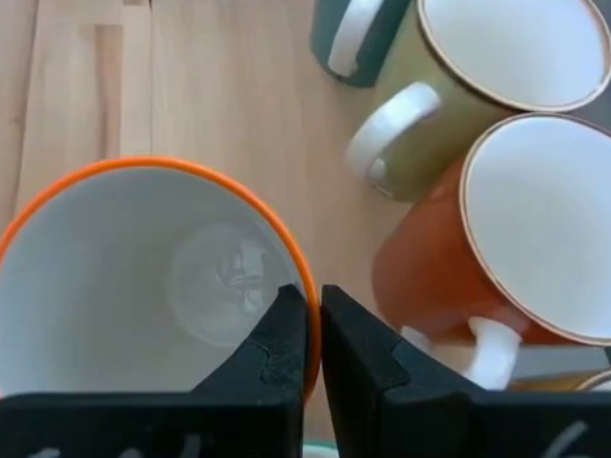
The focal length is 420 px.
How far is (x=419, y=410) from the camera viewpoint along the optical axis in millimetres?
51

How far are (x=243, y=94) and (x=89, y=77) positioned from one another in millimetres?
253

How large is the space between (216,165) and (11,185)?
0.252 meters

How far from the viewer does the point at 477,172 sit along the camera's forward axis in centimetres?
17.7

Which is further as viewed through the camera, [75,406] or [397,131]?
[397,131]

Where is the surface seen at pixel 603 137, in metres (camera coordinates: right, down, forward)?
(0.127, -0.039, 0.190)

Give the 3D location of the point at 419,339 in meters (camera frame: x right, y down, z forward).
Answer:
(0.061, 0.059, 0.231)

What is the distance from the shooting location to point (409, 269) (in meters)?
0.214

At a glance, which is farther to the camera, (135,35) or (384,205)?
(135,35)

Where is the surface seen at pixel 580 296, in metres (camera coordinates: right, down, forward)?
(0.104, 0.026, 0.168)

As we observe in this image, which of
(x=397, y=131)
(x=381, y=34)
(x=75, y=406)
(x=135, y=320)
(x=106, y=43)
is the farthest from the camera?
(x=106, y=43)

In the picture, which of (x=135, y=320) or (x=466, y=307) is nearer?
(x=135, y=320)

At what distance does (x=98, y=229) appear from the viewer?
0.120 m

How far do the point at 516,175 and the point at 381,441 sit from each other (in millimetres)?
150

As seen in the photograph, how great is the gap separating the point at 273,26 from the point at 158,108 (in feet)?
0.374

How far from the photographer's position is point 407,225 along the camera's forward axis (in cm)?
22.4

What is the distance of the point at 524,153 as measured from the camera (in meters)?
0.185

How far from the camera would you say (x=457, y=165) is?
0.610ft

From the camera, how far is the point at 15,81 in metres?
0.427

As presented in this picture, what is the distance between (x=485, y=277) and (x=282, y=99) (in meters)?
0.198

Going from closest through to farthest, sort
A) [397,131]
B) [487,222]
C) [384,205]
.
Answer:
[487,222] → [397,131] → [384,205]

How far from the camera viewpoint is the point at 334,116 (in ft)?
1.011
